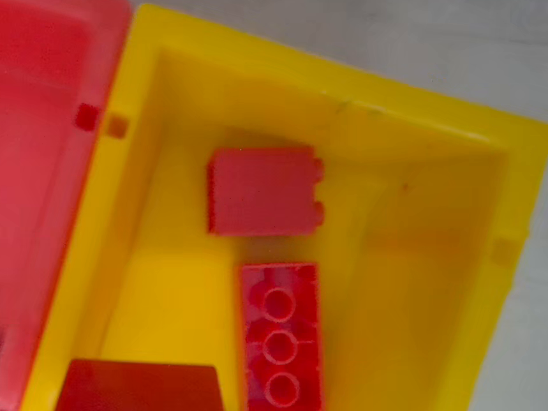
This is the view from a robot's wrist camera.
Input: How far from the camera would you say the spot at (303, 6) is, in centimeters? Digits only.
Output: 22
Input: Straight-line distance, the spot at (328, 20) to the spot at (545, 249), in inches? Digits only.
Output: 5
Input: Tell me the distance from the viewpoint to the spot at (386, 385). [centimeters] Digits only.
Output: 15
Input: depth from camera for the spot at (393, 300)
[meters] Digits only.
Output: 0.17
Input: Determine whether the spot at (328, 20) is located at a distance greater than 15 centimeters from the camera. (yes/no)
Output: yes
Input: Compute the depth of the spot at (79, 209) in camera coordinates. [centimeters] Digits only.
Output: 12
